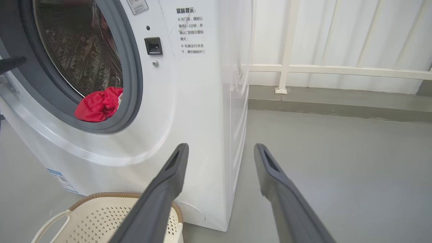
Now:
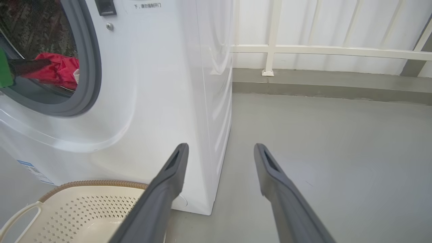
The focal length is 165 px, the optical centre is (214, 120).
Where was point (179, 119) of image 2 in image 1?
[208, 141]
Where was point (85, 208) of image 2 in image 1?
[107, 217]
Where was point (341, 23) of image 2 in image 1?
[353, 44]
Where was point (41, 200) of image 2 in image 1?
[70, 209]
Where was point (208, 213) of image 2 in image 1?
[224, 229]
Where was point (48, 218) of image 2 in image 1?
[75, 226]
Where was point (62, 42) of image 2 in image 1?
[95, 63]
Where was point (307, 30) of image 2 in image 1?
[320, 50]
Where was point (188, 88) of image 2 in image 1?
[219, 116]
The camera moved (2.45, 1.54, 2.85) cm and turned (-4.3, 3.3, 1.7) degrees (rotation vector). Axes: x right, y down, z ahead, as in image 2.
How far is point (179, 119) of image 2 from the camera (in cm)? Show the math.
Same point in image 1: (208, 141)
Lens distortion: small
Corrected for the turn = (208, 141) rotated by (4.3, -3.3, -1.7) degrees = (199, 129)
Disparity in x = 199 − 179 = 20 px
Pixels from centre = 199 − 214 = -15 px
Depth = (focal length × move right − pixels from centre × move ahead) / disparity = (165 × 2.45 − (-15) × 2.85) / 20 = (404.25 − (-42.75)) / 20 = 447 / 20 = 22.4 cm
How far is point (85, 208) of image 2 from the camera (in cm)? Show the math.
Same point in image 1: (107, 217)
Lens distortion: too large to triangulate
Depth ≈ 38.7 cm
